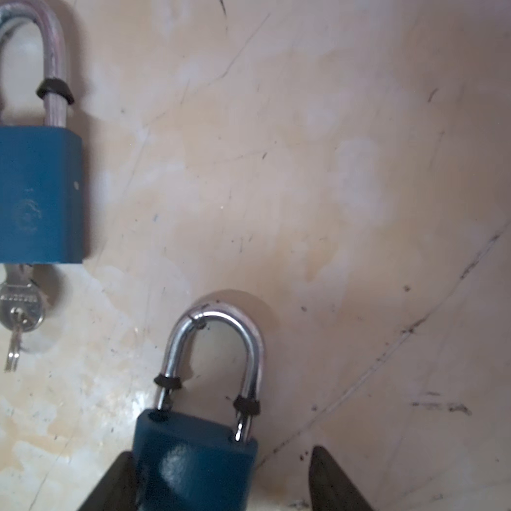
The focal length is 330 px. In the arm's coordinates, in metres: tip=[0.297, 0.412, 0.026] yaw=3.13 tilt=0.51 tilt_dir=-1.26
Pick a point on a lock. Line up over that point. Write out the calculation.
Lock: at (195, 499)
Spot straight below the gripper: (216, 473)
Gap right in the image ≈ -0.005 m
Gap up in the image ≈ -0.005 m
Image right, in the arm's axes = (cos(yaw), sin(yaw)) = (cos(3.13), sin(3.13)) = (-1.000, 0.012)
Image up, in the arm's axes = (-sin(yaw), cos(yaw)) = (-0.012, -1.000)
Move = gap right × image right + gap up × image up = -0.005 × (-1.000, 0.012) + (-0.005) × (-0.012, -1.000) = (0.005, 0.005) m
New position = tip + move = (0.297, 0.412) + (0.005, 0.005) = (0.302, 0.417) m
Length of the move = √(0.005² + 0.005²) = 0.007 m
Lined up to begin with (within 0.02 m)? 0.007 < 0.02, so yes
